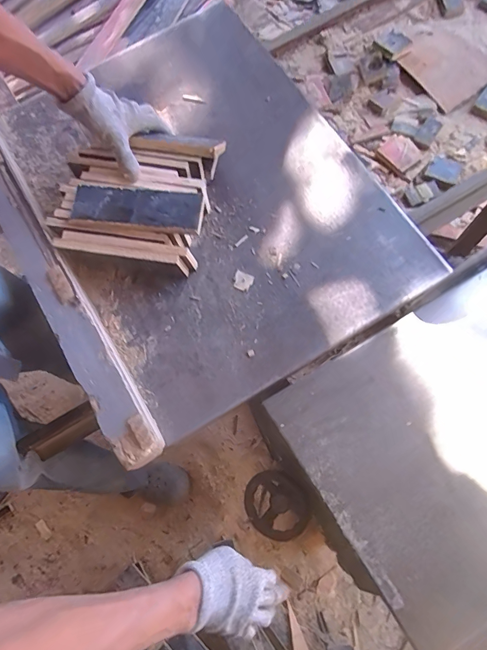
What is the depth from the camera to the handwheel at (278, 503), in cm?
68.0
